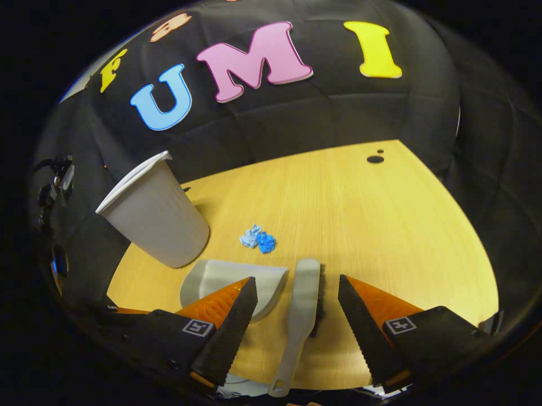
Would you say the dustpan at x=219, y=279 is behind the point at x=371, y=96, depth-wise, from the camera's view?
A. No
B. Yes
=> A
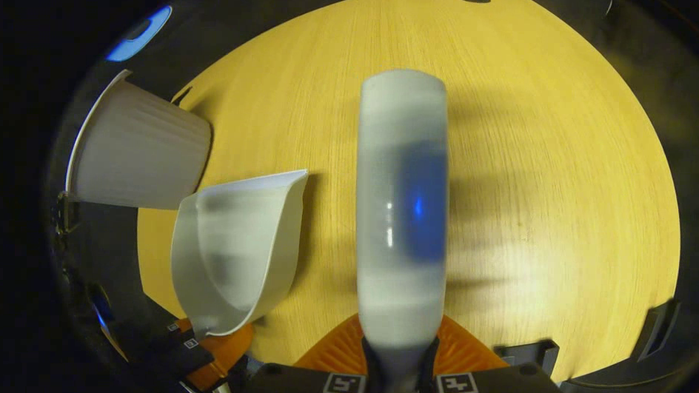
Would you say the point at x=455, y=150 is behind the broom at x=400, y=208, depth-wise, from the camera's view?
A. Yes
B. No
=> A
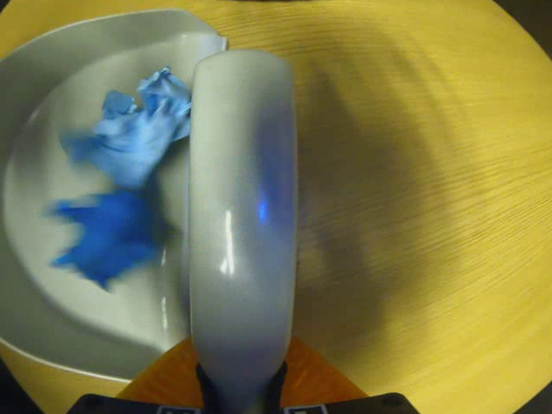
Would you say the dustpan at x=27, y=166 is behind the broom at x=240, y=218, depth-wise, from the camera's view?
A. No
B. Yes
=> B
